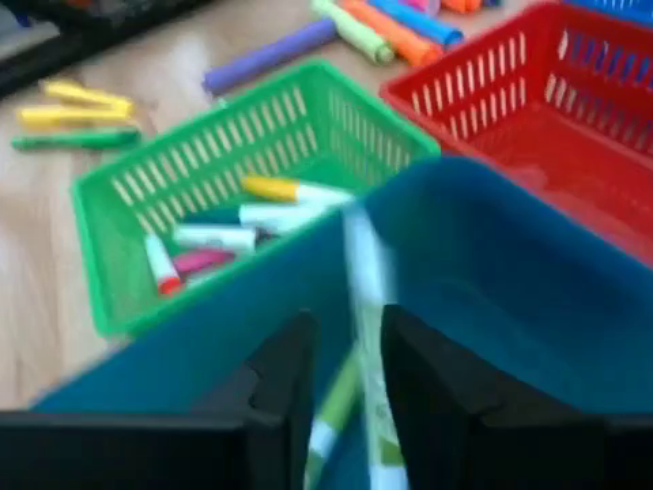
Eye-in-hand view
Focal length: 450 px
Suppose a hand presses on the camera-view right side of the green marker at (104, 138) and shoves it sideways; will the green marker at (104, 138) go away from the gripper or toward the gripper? away from the gripper
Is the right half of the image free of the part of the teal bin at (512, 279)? no
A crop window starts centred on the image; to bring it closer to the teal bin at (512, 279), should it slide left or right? right
